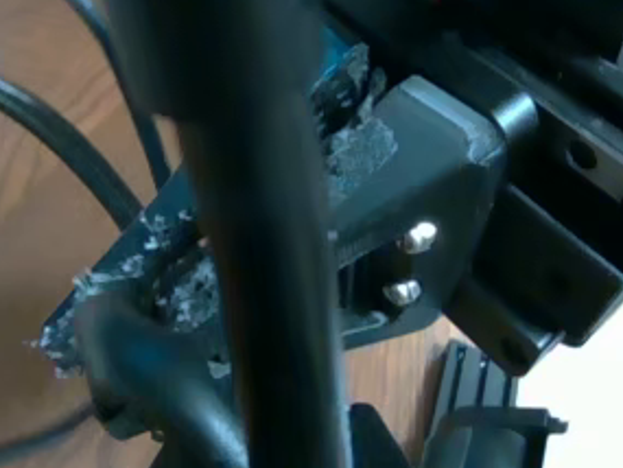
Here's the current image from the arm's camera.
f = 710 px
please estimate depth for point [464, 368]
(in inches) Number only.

22.6

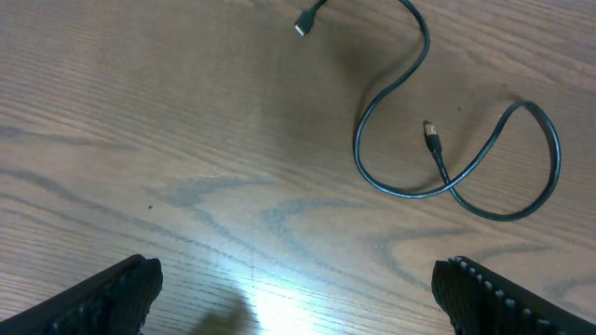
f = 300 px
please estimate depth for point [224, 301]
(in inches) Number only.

12.0

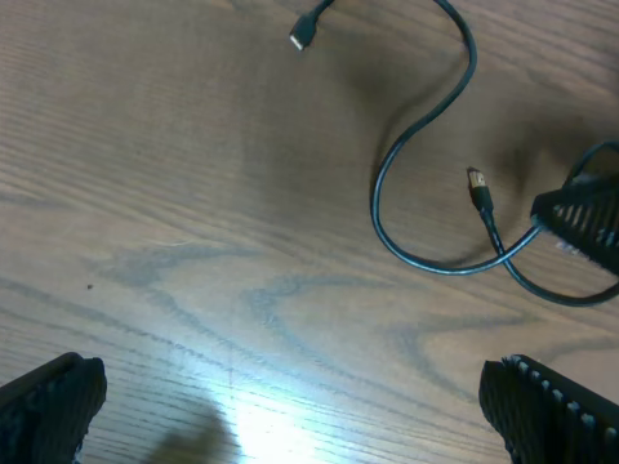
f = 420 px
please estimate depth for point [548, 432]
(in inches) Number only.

3.0

